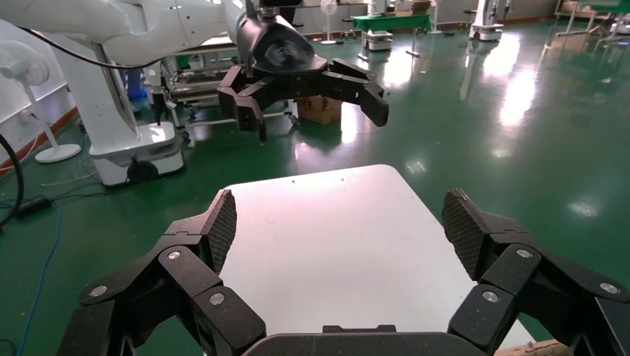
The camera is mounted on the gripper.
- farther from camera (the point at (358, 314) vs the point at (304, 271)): the point at (304, 271)
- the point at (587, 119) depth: 299.5 centimeters
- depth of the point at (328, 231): 89.0 centimeters
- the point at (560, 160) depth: 245.1 centimeters
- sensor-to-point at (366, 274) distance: 75.9 centimeters
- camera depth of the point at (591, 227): 183.9 centimeters
